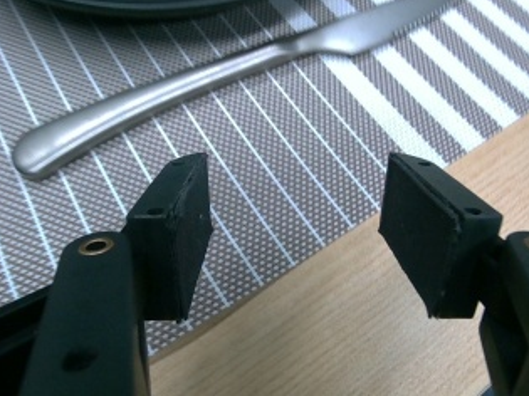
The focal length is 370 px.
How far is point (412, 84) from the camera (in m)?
0.159
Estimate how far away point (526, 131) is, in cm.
15.5
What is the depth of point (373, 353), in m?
0.115
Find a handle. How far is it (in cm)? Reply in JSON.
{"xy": [64, 140], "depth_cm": 12.9}
